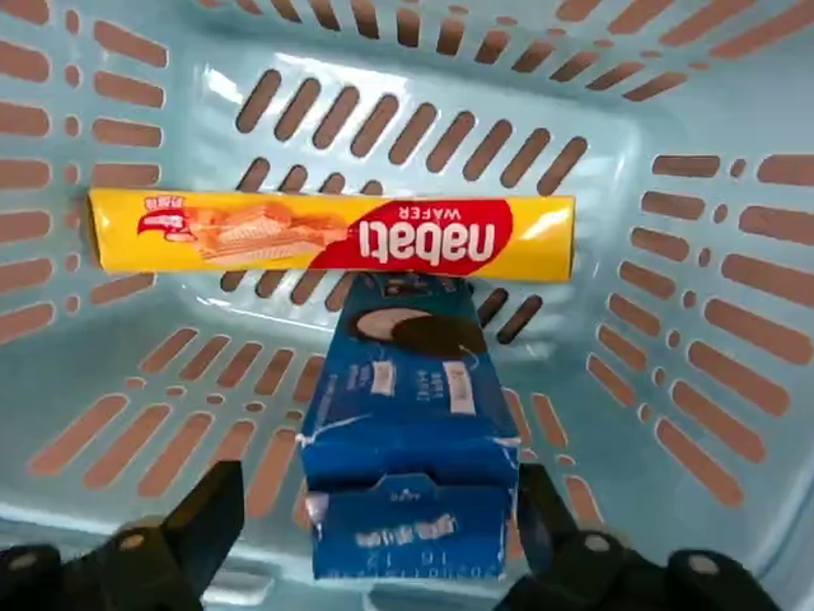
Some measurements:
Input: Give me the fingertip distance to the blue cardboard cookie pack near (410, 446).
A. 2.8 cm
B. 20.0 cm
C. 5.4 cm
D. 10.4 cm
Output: A
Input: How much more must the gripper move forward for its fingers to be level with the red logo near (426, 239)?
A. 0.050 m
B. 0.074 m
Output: A
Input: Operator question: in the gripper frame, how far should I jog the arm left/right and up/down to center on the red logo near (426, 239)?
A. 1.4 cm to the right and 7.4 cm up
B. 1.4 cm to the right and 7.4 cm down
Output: A
